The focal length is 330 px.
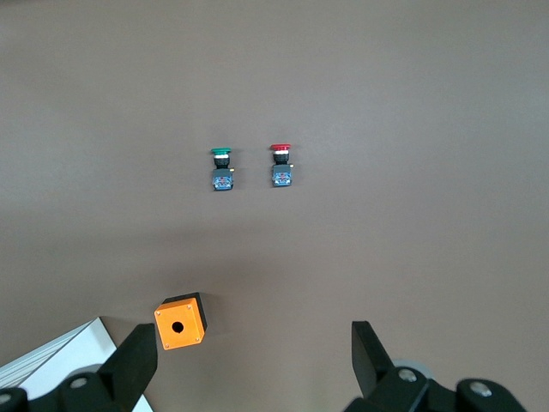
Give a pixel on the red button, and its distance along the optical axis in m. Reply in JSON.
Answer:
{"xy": [280, 163], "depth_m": 0.633}

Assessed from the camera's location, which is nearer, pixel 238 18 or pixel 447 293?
pixel 238 18

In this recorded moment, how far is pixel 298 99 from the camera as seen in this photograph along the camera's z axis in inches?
24.93

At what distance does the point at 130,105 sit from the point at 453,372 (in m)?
0.854

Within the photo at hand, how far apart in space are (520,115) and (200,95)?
2.028ft

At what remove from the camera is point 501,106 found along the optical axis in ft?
2.082

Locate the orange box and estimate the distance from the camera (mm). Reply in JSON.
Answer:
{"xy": [180, 320], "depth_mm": 620}

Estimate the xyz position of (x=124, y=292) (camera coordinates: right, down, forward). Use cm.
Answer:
(-31.0, 17.3, 67.4)

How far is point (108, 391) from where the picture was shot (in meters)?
0.108

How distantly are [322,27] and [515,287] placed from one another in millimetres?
646

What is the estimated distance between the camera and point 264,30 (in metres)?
0.618

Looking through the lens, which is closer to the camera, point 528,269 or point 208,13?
point 208,13

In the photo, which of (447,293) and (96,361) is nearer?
(96,361)

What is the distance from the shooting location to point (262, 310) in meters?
0.680

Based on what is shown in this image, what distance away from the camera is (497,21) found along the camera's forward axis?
24.28 inches

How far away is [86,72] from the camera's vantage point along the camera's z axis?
2.054ft

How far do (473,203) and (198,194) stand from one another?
544 millimetres

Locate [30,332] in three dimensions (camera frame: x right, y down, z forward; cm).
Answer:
(-51.0, 26.0, 68.2)

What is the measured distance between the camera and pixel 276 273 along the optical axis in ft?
2.202
